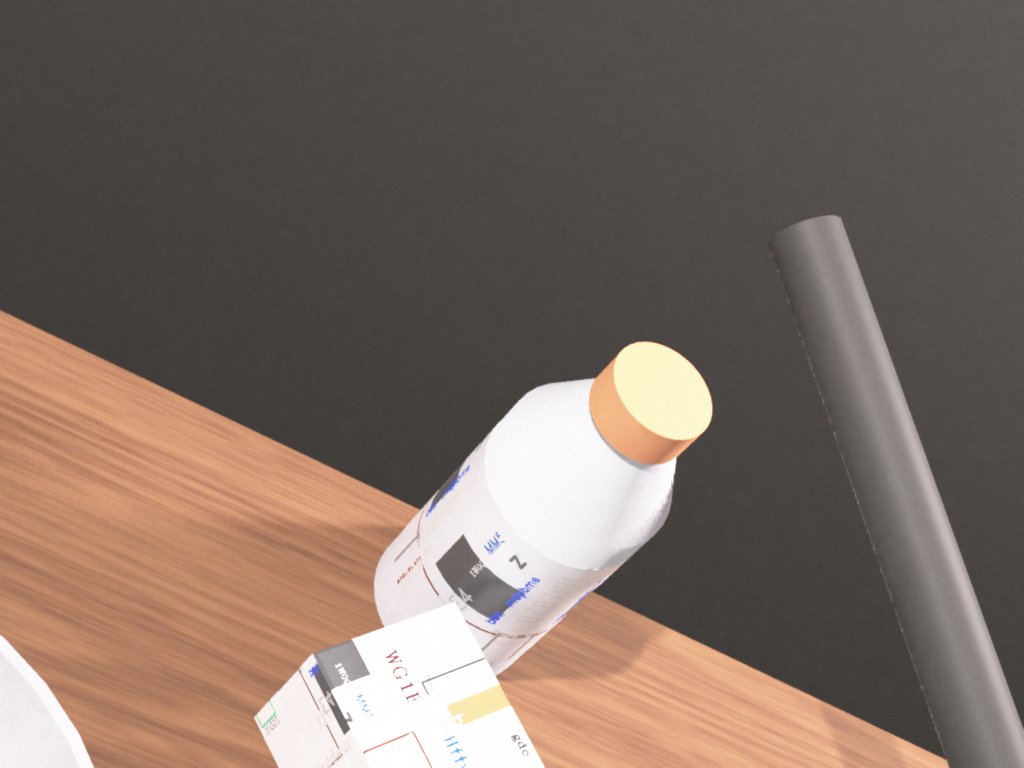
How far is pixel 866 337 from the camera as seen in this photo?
515 millimetres

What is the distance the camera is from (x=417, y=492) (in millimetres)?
1098

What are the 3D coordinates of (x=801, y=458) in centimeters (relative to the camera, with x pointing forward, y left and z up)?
(101.2, -15.8, -4.1)

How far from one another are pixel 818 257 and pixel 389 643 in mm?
161

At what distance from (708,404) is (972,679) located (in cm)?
10.1

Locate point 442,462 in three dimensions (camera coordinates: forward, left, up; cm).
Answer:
(107.2, 4.0, -4.6)

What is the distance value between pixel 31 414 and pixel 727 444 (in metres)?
0.542

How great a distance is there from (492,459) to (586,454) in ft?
0.104

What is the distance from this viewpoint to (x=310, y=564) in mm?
556

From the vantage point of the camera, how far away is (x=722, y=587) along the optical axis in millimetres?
1111

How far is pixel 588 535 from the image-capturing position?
49.4cm

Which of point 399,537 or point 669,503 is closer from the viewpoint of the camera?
point 669,503

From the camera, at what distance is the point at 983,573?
41.56 inches

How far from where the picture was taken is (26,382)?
0.544 metres

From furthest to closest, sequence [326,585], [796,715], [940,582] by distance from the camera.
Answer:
[796,715]
[326,585]
[940,582]

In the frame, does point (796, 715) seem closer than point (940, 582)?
No

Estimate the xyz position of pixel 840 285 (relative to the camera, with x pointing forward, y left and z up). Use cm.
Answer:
(51.8, -9.2, 2.8)

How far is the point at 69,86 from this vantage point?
90.9cm

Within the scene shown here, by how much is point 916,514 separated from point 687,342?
1.519 ft

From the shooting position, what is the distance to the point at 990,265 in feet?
2.899

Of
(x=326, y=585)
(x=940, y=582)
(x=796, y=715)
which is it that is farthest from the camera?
(x=796, y=715)

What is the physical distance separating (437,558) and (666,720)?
4.27 inches

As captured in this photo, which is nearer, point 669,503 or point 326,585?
point 669,503
